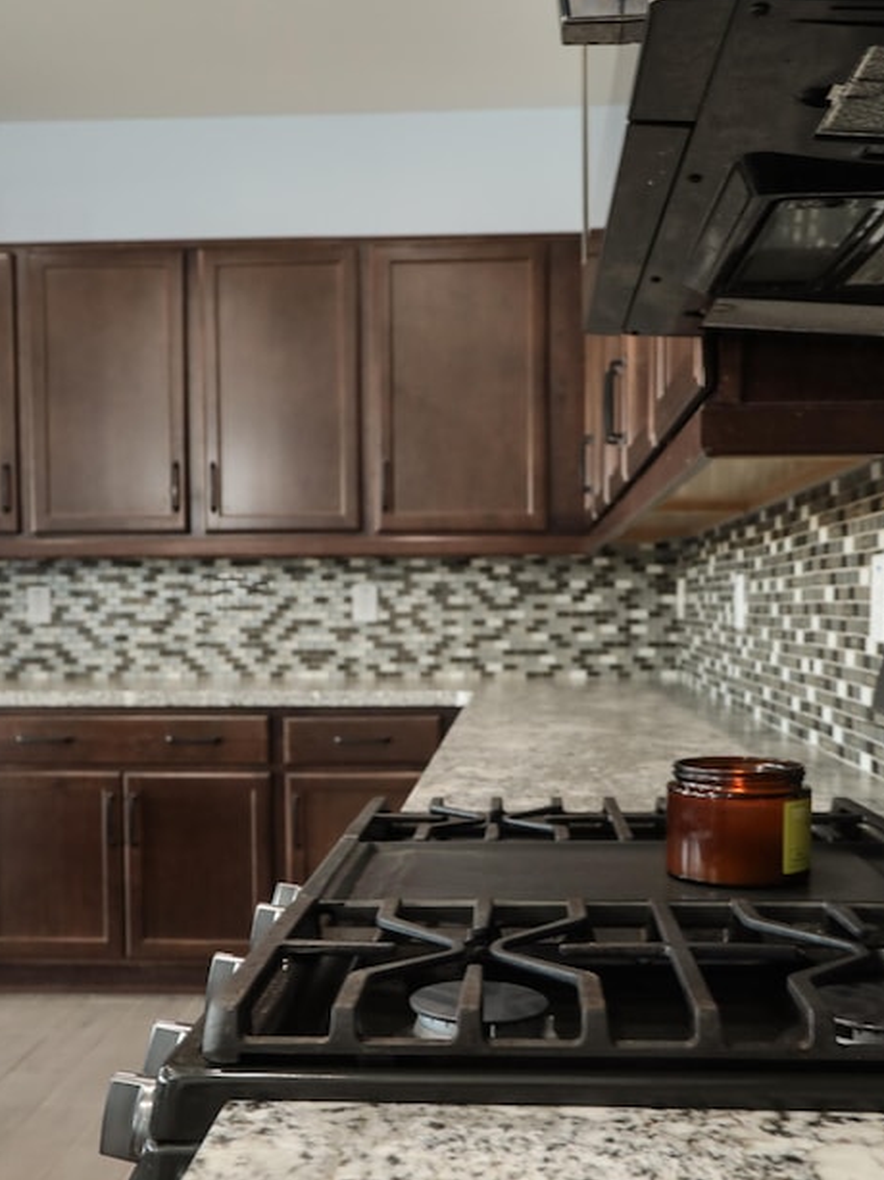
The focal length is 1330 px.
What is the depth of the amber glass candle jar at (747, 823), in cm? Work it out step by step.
Edge pixels: (665, 822), (811, 822)
Real size ≈ 11.5 cm
Apparent size = 811 − 665 = 146 px
Depth = focal length × real size ÷ apparent size = 1330 × 11.5 ÷ 146 = 104.8 cm
